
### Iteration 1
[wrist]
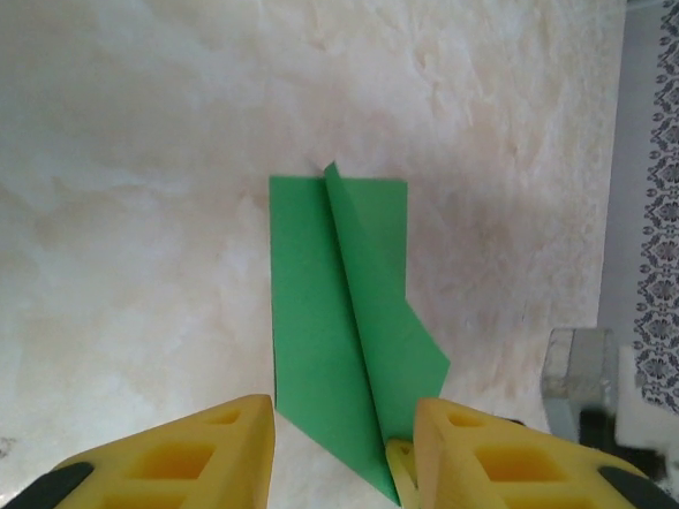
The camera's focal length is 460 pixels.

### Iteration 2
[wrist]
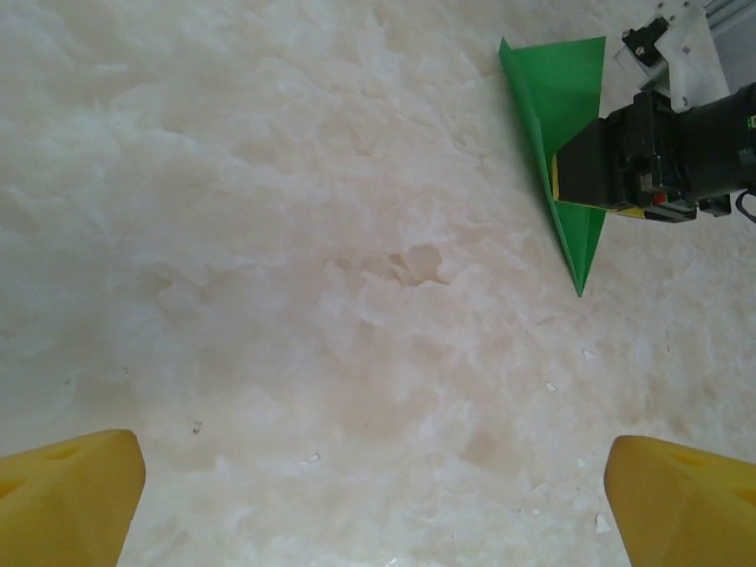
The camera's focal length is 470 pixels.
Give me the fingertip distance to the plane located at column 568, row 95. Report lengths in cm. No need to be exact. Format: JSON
{"estimate_cm": 36}
